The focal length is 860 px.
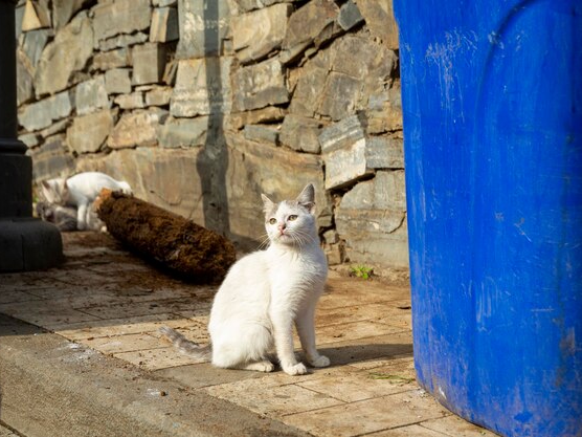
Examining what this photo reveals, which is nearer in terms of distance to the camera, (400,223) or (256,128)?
(400,223)

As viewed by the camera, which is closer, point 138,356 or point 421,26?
point 421,26

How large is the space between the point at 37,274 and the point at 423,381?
11.1 ft

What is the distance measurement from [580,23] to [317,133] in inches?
145

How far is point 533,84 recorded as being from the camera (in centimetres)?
214

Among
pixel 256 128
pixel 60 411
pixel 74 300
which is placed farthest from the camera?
pixel 256 128

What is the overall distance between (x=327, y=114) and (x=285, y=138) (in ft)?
1.50

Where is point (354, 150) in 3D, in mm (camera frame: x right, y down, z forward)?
(396, -426, 5391)

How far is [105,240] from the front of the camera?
6931 mm

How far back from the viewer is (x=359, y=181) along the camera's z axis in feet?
17.9

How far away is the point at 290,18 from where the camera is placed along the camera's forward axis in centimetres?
589

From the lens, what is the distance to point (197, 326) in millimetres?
4125

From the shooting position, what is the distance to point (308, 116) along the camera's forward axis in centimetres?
582

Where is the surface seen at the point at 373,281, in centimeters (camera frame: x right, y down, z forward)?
(50, 39, 528)

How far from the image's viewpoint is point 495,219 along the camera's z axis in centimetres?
227

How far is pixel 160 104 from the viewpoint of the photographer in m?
7.37

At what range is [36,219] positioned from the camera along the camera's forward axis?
5.81m

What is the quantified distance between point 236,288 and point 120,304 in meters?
1.50

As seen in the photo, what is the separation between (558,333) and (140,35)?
5.95m

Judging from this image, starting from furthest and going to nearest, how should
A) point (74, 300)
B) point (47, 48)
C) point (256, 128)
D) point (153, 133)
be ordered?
point (47, 48) → point (153, 133) → point (256, 128) → point (74, 300)

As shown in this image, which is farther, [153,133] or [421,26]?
[153,133]

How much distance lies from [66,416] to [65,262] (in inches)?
119

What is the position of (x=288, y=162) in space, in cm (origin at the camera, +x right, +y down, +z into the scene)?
(-2, -38, 593)
